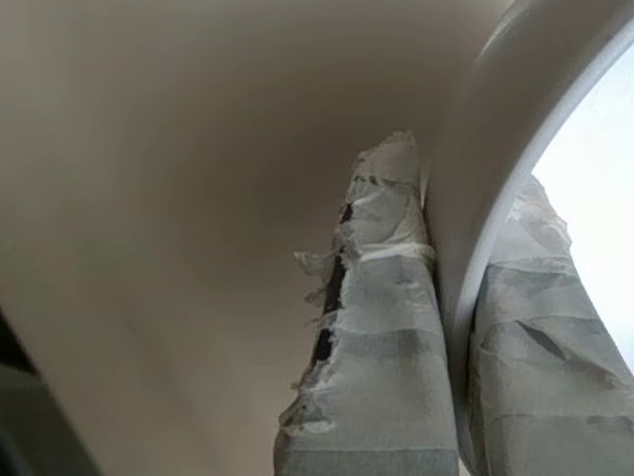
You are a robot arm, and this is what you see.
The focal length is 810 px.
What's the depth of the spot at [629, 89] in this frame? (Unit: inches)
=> I'd say 6.2 in.
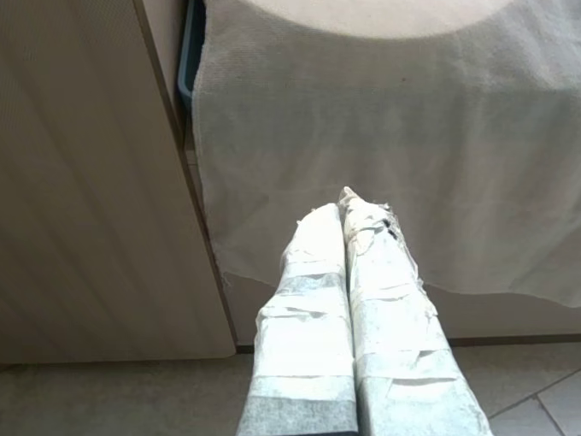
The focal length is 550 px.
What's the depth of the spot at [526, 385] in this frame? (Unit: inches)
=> I'd say 26.9 in.
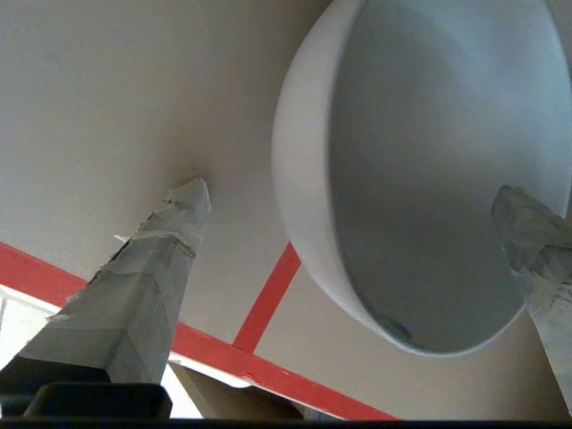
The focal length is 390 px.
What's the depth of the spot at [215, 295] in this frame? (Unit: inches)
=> I'd say 5.2 in.
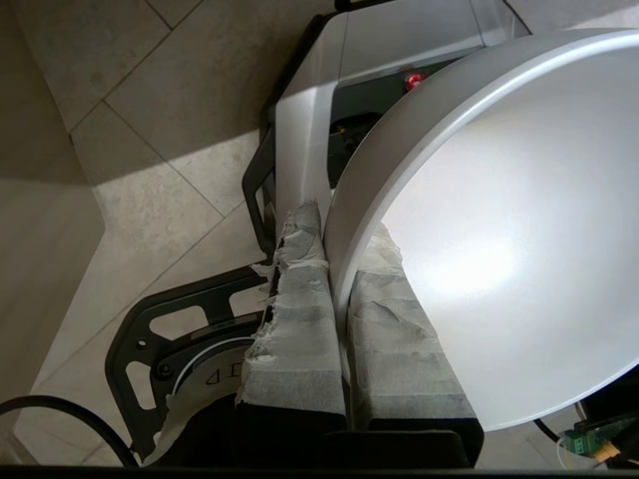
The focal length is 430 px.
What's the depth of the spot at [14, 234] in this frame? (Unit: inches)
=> I'd say 19.8 in.
